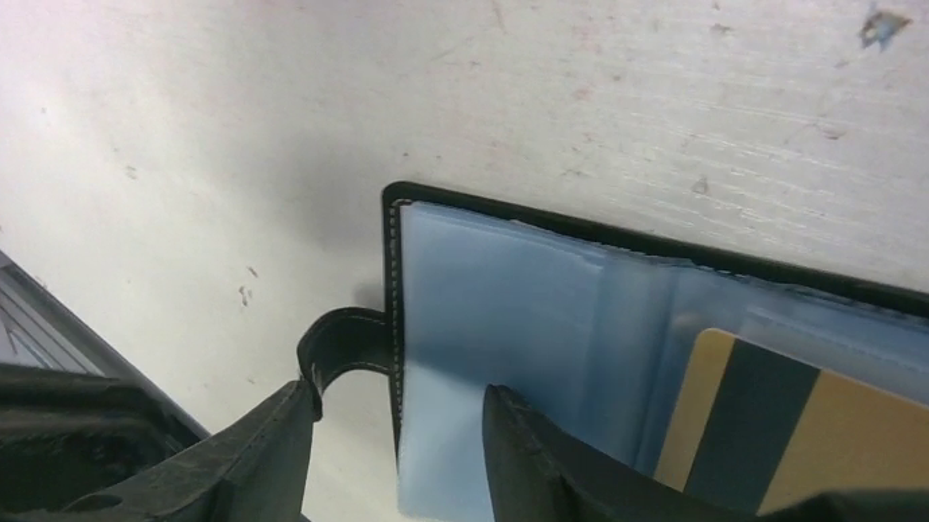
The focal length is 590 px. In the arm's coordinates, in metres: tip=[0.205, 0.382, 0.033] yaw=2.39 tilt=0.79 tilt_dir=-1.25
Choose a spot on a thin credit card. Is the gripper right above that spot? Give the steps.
Thin credit card: pixel (784, 433)
Where the gripper would land: (425, 374)
Offset right in the image ~ 0.079 m
Offset up in the image ~ 0.025 m, after correcting for the viewing angle (in raw pixels, the point is below the landing spot)
Image right, in the arm's axes = (cos(yaw), sin(yaw)) = (cos(2.39), sin(2.39)) = (-0.731, 0.683)
Image up, in the arm's axes = (-sin(yaw), cos(yaw)) = (-0.683, -0.731)
Move = offset right * image right + offset up * image up = 0.079 * (-0.731, 0.683) + 0.025 * (-0.683, -0.731) = (-0.075, 0.036) m
Goal = tip + move = (0.205, 0.382) + (-0.075, 0.036) = (0.130, 0.418) m
Distance to move = sqrt((-0.075)**2 + 0.036**2) = 0.083 m
Lined up (within 0.02 m)? 0.083 >= 0.02, so no
